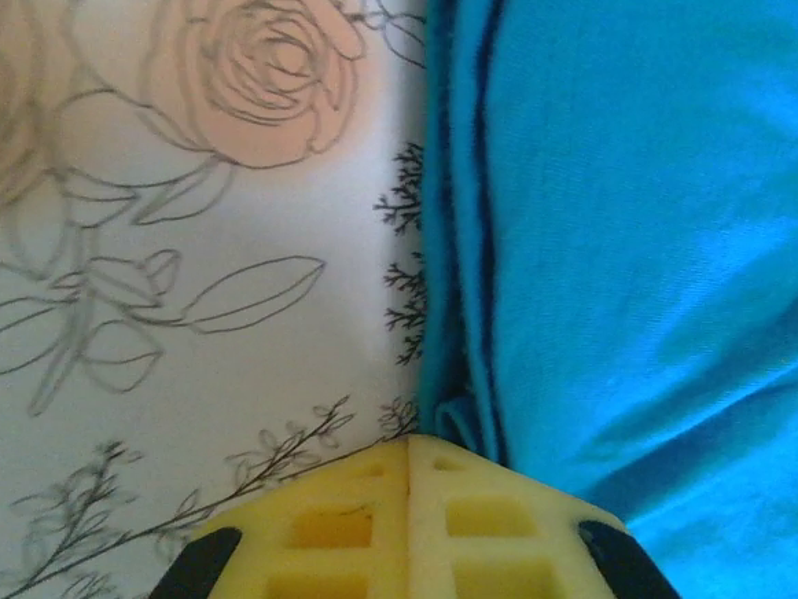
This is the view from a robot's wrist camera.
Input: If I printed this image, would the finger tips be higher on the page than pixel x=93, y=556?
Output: yes
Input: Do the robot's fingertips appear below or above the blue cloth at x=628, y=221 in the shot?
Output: below
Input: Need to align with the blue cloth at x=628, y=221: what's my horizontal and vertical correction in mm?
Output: right by 40 mm, then up by 37 mm
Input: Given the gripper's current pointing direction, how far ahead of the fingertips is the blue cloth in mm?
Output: 23 mm
